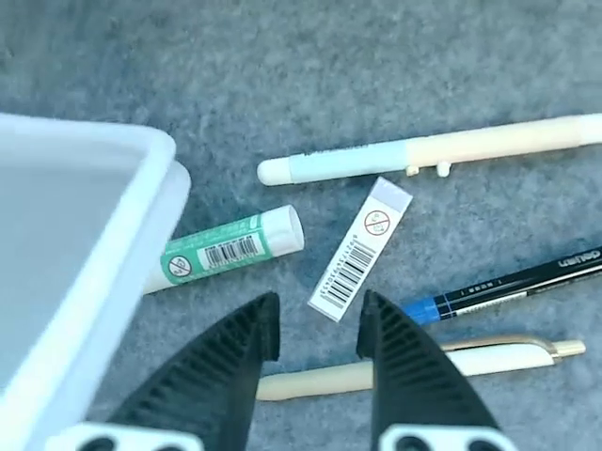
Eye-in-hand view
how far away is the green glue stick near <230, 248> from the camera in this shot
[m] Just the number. 0.176
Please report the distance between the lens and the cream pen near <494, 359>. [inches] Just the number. 6.8
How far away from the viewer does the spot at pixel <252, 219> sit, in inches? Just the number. 7.0
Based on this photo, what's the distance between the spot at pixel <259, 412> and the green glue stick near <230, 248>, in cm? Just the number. 8.1
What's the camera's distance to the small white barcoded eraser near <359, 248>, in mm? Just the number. 170
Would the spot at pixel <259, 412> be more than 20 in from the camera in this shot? No
